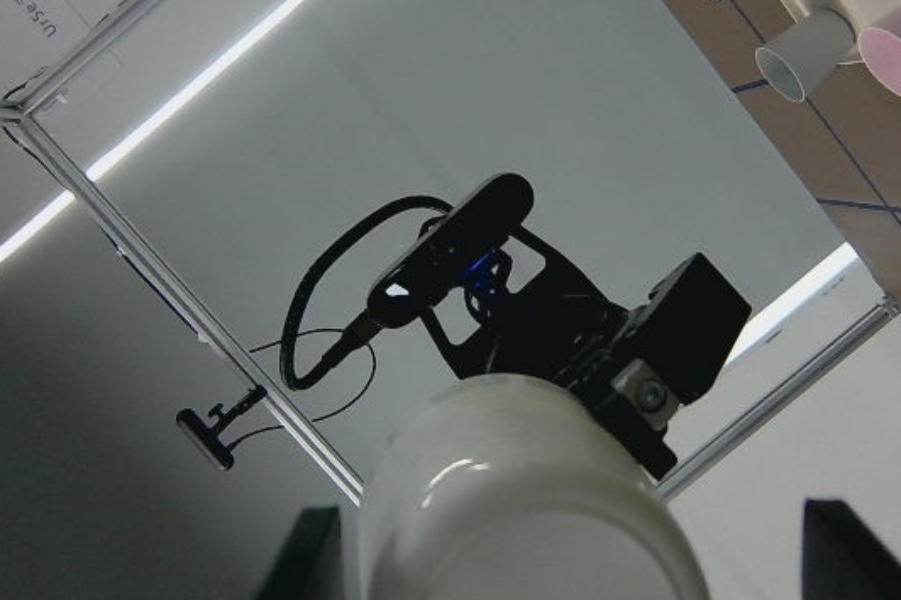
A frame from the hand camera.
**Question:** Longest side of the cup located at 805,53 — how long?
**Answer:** 4.0 inches

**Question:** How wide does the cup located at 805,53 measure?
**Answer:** 2.6 inches

